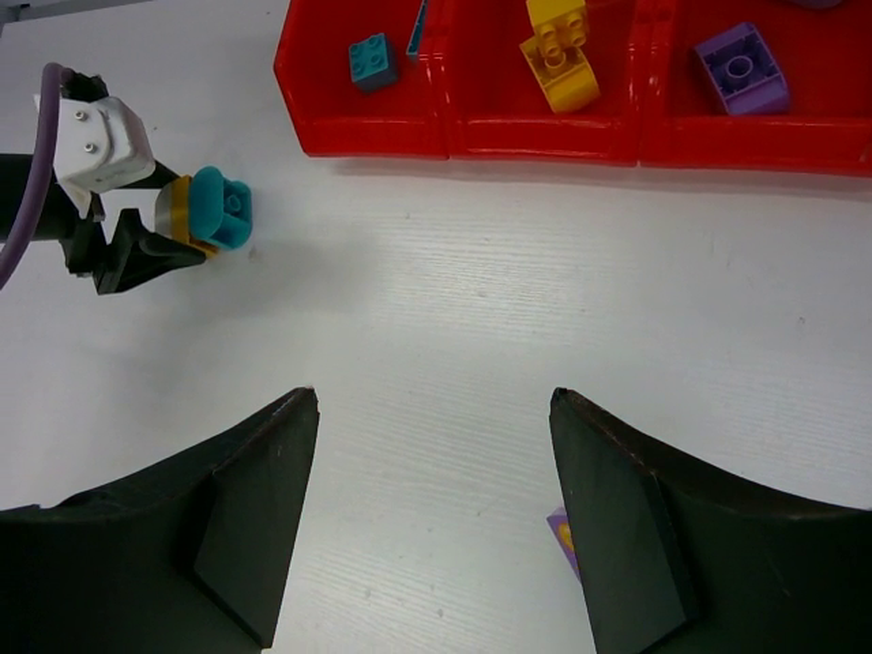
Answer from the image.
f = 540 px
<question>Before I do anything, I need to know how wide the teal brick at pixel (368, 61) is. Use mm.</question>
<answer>35 mm.</answer>
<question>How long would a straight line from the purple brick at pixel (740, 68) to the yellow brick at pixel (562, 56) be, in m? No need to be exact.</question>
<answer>0.10 m.</answer>
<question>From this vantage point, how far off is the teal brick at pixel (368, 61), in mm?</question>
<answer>401 mm.</answer>
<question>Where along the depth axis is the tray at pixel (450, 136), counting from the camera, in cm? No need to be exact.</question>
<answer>34 cm.</answer>
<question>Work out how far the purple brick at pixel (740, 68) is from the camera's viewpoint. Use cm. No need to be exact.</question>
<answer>30 cm.</answer>
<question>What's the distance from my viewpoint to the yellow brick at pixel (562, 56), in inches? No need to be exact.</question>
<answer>13 in.</answer>
